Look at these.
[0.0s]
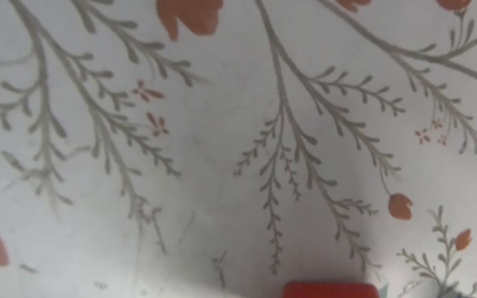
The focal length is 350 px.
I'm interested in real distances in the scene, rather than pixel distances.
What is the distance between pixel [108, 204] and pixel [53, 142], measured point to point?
19 mm.
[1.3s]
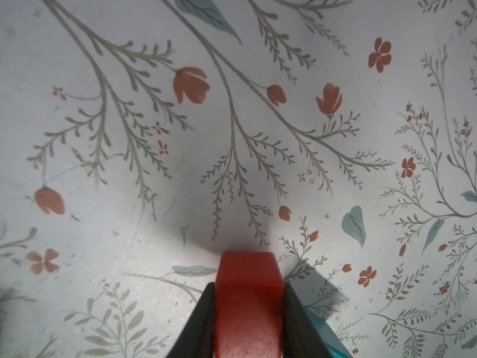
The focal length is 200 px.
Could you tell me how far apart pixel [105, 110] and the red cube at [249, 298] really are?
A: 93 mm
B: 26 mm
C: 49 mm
A
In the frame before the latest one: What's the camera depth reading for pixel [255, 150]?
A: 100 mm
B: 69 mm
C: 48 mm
A
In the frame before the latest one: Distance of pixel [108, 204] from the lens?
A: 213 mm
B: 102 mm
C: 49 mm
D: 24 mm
B
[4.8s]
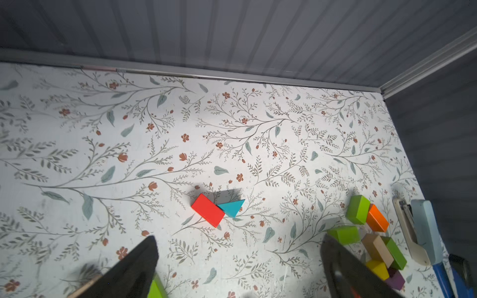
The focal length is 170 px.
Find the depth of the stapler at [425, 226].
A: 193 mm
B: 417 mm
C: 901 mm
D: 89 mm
B
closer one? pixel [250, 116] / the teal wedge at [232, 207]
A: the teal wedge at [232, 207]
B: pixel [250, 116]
A
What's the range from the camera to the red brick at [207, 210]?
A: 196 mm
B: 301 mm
B
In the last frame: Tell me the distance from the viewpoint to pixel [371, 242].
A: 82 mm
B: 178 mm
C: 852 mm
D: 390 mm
D
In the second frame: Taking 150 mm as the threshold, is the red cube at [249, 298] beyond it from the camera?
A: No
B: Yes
A
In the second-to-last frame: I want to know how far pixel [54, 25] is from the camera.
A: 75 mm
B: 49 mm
A
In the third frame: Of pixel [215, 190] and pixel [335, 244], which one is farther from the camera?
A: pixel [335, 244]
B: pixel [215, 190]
B
